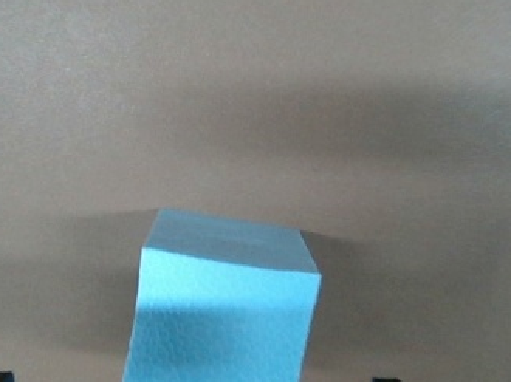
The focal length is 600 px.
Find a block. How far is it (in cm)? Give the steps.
Location: (222, 328)
Opposite edges: (135, 308), (308, 335)
Apparent size = sqrt((308 - 135)**2 + (335 - 308)**2) = 175 px
Real size ~ 5.7 cm
Depth = focal length * real size / apparent size = 600 * 5.7 / 175 = 19.5 cm
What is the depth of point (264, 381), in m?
0.197
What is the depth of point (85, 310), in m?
0.260
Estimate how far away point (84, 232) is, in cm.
25.4
